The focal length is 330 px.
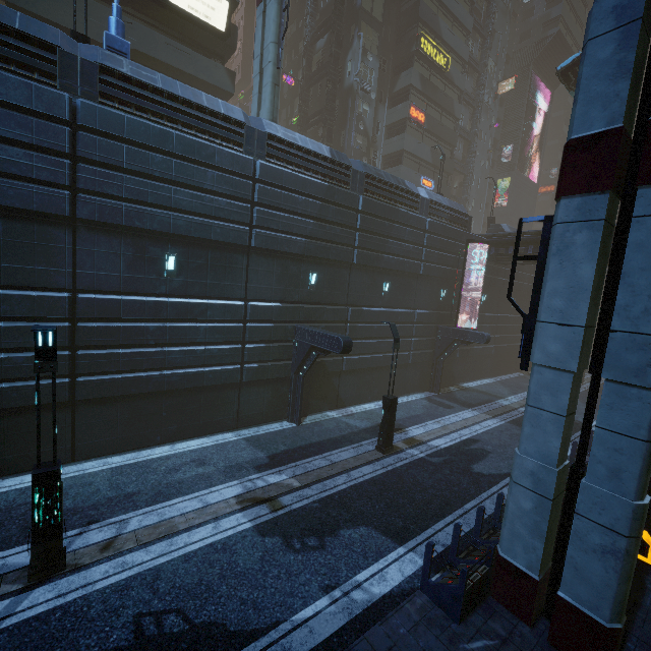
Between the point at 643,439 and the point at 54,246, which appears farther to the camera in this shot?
the point at 54,246

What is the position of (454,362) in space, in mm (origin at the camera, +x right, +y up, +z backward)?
(10290, -2969, -26031)

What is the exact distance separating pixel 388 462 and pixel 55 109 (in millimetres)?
16458

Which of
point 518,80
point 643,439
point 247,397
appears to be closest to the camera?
point 643,439

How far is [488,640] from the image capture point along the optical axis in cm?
671

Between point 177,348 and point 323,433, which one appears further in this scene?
point 323,433

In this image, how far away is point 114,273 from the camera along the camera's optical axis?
11.3m

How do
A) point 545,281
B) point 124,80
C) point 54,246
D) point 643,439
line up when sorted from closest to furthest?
point 643,439, point 545,281, point 54,246, point 124,80

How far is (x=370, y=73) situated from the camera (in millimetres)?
30453

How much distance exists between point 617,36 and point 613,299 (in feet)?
15.6

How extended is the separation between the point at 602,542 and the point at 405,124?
35.9 meters

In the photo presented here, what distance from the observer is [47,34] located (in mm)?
9820

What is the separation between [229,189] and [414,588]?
1417cm

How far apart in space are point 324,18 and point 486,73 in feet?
70.5

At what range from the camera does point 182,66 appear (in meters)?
21.4

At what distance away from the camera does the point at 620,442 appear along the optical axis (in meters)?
5.87

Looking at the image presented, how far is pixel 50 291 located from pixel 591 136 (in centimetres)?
1477

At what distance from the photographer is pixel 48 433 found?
427 inches

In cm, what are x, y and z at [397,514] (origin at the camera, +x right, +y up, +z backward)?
(227, -597, -1030)

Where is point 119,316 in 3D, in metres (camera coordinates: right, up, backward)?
(-7.21, 0.30, -11.40)

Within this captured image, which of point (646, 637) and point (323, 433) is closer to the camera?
point (646, 637)

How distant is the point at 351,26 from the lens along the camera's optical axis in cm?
2944

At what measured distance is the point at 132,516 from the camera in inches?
362
